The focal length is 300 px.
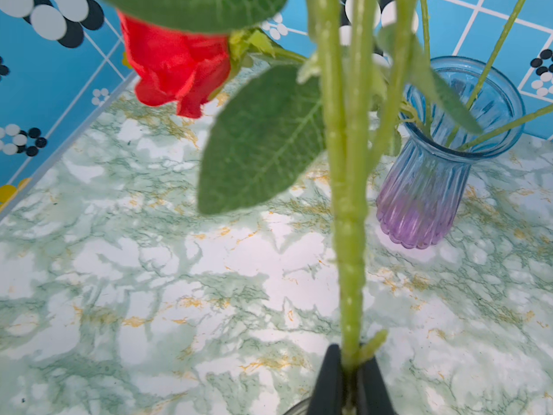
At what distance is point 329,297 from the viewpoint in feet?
1.264

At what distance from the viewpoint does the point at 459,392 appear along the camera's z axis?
1.035 feet

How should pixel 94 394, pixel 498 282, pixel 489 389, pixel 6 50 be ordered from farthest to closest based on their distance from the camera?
pixel 6 50
pixel 94 394
pixel 498 282
pixel 489 389

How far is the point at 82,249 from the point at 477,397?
0.531 meters

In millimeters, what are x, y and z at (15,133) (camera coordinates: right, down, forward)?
(-401, -112, 568)

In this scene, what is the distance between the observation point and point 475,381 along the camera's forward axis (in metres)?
0.316

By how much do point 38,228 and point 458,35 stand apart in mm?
646

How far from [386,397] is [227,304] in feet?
1.167

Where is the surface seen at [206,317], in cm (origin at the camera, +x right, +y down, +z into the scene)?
(-7.9, 12.6, 40.5)

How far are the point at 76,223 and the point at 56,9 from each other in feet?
1.059

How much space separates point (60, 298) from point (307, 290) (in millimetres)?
311

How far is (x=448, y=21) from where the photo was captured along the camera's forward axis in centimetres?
36.6

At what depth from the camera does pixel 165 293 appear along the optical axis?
428mm

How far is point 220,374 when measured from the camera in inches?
14.79

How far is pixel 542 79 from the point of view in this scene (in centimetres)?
35.3

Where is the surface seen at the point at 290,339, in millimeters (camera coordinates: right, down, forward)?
(22, 149, 375)

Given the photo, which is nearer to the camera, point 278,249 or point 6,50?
point 278,249

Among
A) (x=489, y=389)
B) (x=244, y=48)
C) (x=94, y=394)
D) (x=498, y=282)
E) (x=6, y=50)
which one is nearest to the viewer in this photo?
(x=244, y=48)

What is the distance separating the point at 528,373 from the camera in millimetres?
306

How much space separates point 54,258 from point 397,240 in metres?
0.462

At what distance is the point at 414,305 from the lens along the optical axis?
361 mm

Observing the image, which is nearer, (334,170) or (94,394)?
(334,170)

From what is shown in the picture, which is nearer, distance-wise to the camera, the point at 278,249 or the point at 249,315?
the point at 249,315
